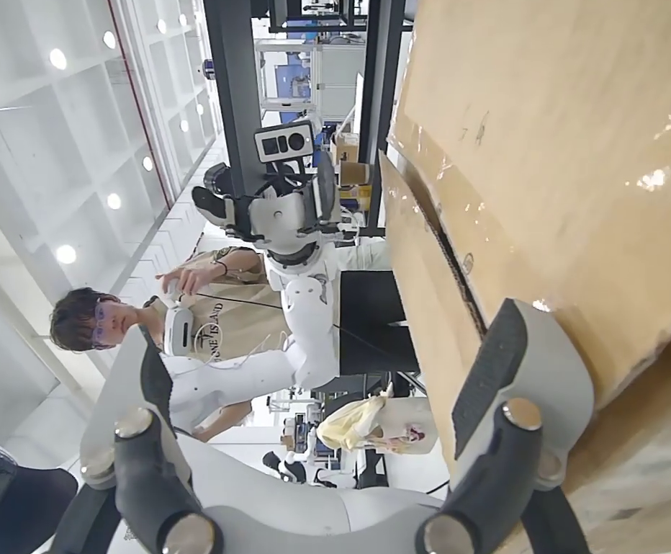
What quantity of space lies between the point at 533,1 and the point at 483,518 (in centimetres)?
15.0

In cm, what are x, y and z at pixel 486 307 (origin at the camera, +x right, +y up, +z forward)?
(5.9, -1.3, 13.7)

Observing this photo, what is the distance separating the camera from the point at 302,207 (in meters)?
0.359

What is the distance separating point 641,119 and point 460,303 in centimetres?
9.9

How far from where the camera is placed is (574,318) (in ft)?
0.294

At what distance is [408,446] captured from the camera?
4.532ft

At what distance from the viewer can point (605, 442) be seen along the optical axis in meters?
0.098

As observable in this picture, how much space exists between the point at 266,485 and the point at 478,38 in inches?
23.47

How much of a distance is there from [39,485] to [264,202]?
477 mm

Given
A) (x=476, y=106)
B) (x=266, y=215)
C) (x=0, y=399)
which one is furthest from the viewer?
(x=0, y=399)

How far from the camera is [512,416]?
0.071 metres

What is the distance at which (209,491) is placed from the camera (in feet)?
1.573

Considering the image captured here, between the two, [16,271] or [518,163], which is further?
[16,271]

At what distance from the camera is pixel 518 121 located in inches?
4.66

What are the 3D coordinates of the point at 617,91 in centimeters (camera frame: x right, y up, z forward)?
(6.7, 4.4, 7.9)

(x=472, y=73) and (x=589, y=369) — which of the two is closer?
(x=589, y=369)

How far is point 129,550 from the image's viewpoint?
376mm

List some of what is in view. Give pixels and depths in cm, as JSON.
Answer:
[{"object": "box", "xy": [605, 162], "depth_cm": 8.2}]
